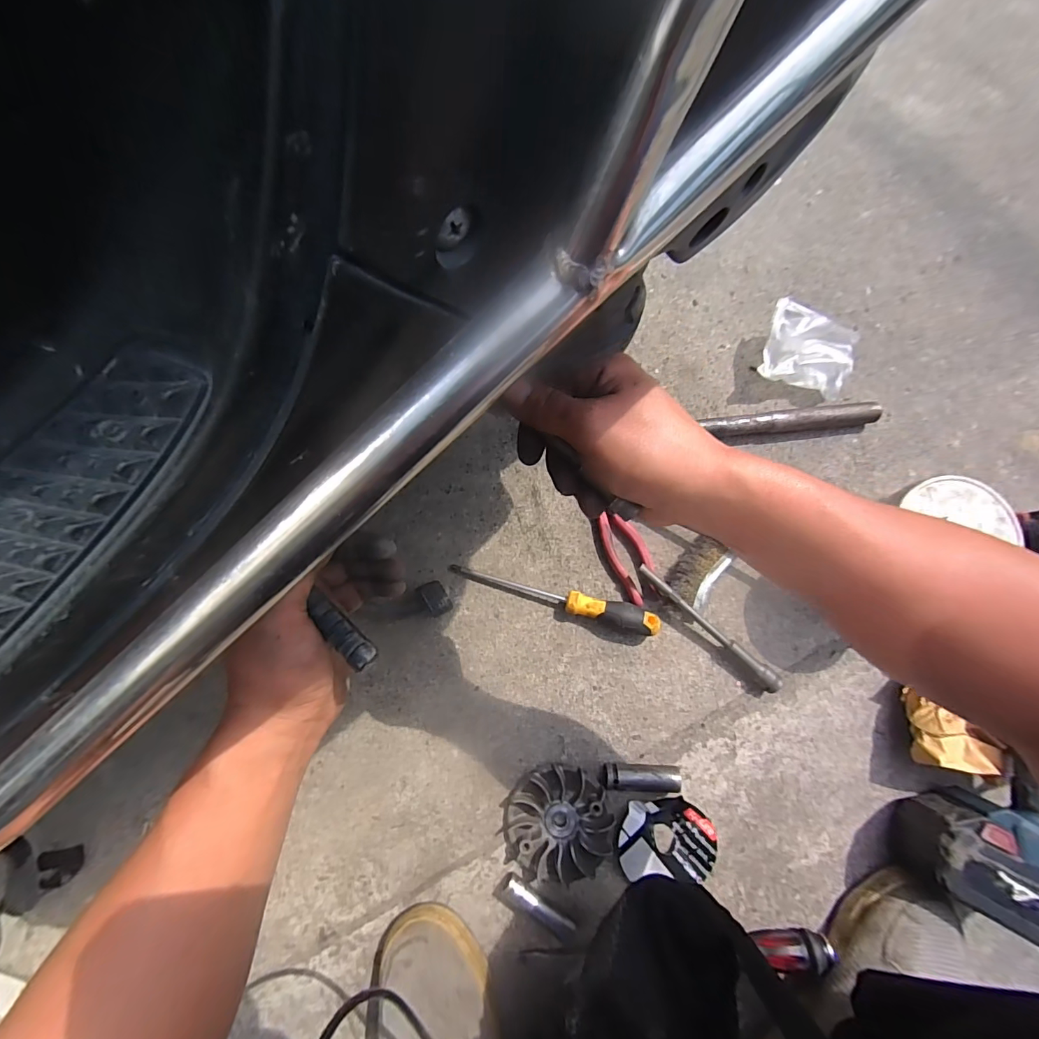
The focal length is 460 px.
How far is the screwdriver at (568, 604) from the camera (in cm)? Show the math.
Edge pixels: (452, 565), (658, 633)
True size across the line of sight ≈ 25.3 cm
Size in the image = √((658 - 452)² + (633 - 565)²) = 217 px
Depth = focal length × true size / size in the image = 460 × 25.3 / 217 = 53.6 cm
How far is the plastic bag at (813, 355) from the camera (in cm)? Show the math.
Edge pixels: (767, 336), (854, 367)
True size across the line of sight ≈ 12.1 cm
Size in the image = √((854 - 767)² + (367 - 336)²) = 92 px
Depth = focal length × true size / size in the image = 460 × 12.1 / 92 = 60.5 cm
